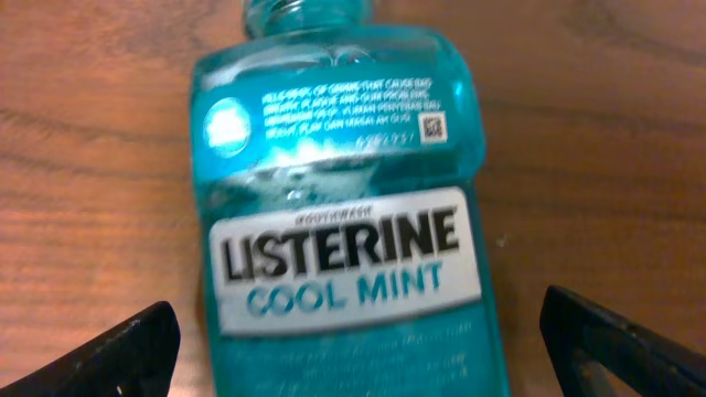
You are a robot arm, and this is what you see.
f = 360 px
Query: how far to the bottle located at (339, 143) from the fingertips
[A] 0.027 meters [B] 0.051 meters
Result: [B] 0.051 meters
